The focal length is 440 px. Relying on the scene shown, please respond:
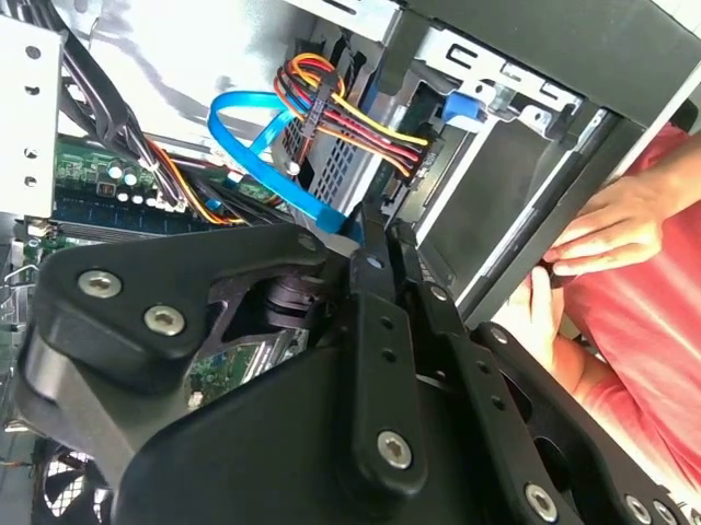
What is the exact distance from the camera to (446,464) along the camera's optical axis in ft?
0.24

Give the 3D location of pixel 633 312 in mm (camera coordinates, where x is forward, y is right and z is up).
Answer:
(673, 446, -81)

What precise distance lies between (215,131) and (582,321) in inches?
29.80

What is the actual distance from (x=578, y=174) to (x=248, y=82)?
216 millimetres

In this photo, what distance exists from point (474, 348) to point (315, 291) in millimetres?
41

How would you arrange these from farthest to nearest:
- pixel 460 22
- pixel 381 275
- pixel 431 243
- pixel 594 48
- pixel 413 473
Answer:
pixel 431 243 > pixel 594 48 > pixel 460 22 > pixel 381 275 > pixel 413 473

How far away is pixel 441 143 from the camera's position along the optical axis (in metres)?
0.17

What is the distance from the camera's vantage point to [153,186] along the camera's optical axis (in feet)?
0.99

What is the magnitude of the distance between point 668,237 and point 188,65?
674 mm

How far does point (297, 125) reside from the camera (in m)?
0.27

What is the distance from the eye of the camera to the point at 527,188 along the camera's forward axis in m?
0.22

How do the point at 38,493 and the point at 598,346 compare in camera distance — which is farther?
the point at 598,346

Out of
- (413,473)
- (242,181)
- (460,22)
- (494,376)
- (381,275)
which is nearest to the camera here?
(413,473)

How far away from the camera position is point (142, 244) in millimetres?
81

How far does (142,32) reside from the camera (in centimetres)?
25.7

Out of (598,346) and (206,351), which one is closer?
(206,351)

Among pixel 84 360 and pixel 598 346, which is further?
pixel 598 346

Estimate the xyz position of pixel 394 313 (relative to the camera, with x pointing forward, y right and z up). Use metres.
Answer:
(0.095, 0.010, -0.012)

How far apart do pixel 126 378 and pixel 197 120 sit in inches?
10.68

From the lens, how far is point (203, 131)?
30.6cm

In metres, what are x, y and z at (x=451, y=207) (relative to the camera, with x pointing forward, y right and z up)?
(0.287, 0.068, 0.035)

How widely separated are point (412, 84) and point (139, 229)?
0.21m

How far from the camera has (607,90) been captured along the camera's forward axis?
171 millimetres
